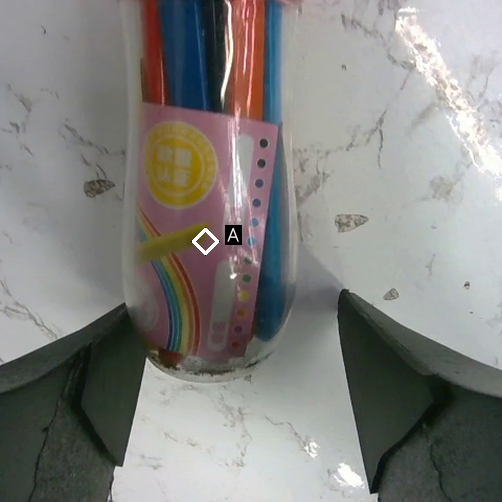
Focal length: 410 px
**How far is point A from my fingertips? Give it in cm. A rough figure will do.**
5 cm

